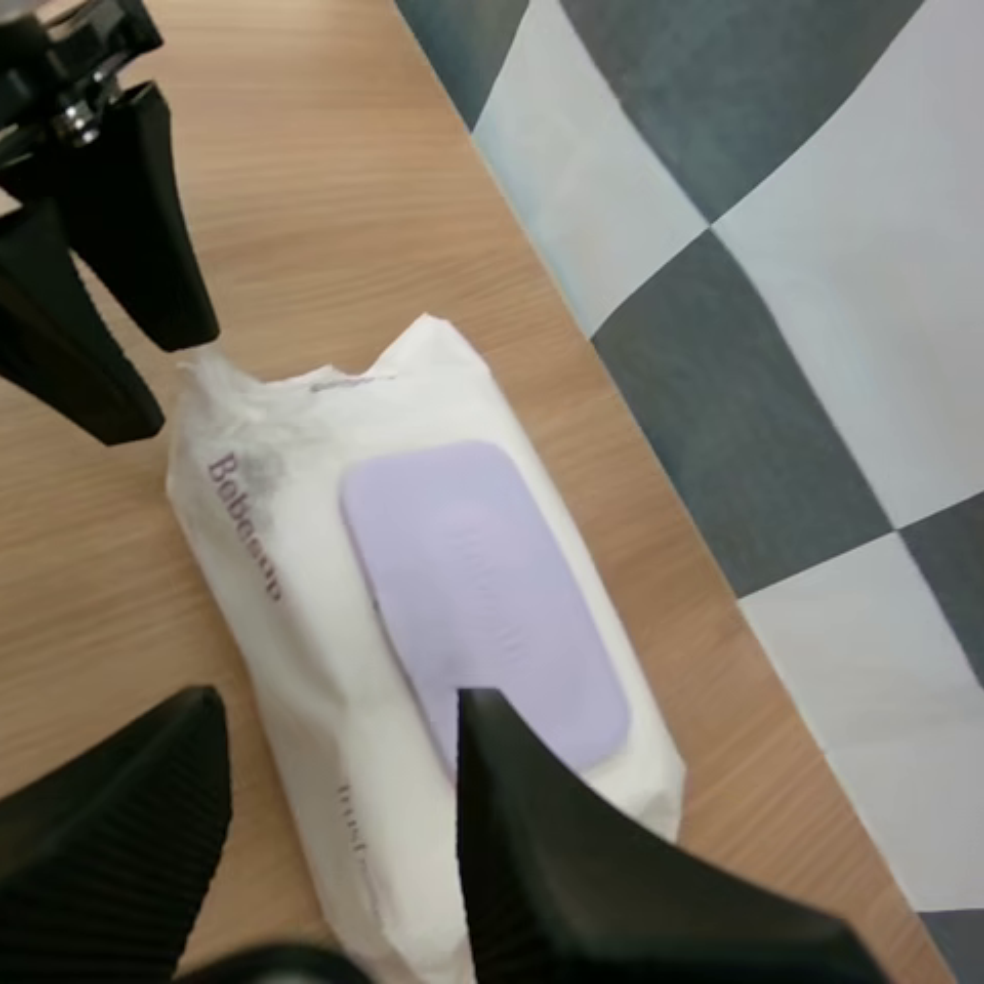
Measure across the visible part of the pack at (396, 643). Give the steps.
Actual span ≈ 12.1 cm
Opposite edges: (257, 695), (595, 569)
Apparent span = √((595 − 257)² + (695 − 569)²) = 361 px
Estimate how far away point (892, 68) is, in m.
0.28
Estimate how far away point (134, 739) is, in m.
0.10
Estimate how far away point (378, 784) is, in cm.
21.8
